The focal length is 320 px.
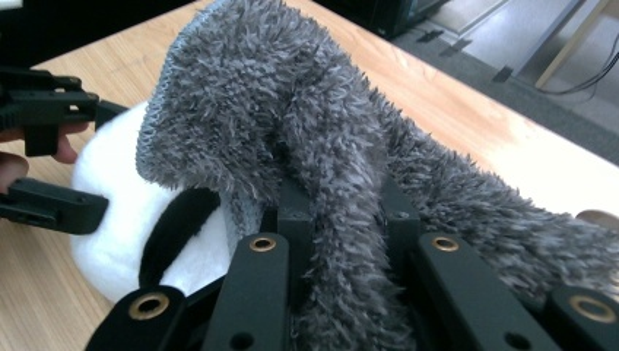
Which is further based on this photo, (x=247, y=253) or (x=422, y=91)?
(x=422, y=91)

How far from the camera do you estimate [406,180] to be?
11.7 cm

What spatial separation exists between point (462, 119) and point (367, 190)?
0.301 metres

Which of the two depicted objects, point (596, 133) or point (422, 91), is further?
point (596, 133)

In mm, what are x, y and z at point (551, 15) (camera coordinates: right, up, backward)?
(1257, 828, -1635)

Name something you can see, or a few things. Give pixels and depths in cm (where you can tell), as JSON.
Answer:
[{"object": "grey cloth", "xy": [321, 167], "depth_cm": 8.4}, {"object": "black band", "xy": [175, 236]}]

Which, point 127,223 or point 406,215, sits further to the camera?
point 127,223

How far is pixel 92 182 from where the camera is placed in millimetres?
181

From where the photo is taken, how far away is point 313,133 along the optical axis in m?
0.088

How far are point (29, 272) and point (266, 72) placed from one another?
0.868ft

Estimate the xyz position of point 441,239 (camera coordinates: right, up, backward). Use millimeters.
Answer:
(30, -15, -73)

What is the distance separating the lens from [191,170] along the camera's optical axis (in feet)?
0.326

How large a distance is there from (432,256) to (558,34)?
158.6 cm

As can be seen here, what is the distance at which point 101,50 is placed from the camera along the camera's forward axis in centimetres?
39.2

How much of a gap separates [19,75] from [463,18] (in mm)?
1875

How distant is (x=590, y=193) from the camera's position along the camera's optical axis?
28.5 centimetres

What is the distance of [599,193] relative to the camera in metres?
0.285

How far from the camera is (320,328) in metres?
0.071
